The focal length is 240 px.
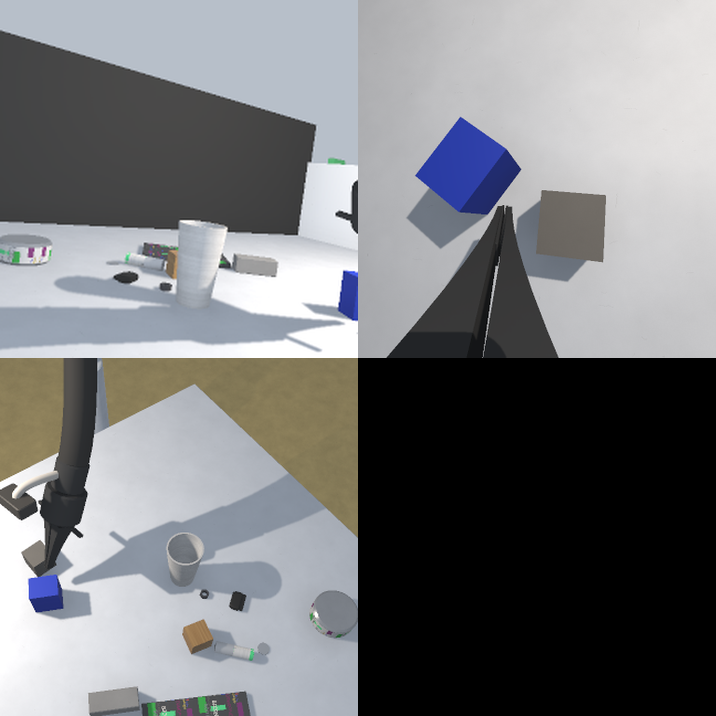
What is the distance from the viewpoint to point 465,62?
239 mm

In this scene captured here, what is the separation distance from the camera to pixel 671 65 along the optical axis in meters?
0.218

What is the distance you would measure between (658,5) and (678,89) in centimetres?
8.6

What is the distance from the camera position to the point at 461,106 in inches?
9.08

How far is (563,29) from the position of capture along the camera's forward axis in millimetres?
235

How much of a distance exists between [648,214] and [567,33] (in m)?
0.185

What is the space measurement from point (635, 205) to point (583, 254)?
0.237 feet

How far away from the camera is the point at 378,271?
20.9 centimetres

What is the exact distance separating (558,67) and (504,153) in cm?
12.4

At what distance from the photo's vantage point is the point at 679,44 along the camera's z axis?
0.220 m

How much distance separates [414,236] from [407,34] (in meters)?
0.220

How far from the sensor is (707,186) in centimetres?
19.7

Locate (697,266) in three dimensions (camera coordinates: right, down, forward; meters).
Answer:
(0.121, 0.066, 0.188)

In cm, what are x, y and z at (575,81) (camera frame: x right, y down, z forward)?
(3.6, -9.1, 22.4)

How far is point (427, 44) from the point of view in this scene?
247mm

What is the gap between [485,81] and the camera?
23.3 cm

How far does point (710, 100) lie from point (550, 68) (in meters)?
0.140

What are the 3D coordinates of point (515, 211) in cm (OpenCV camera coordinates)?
(-2.0, 2.9, 20.7)
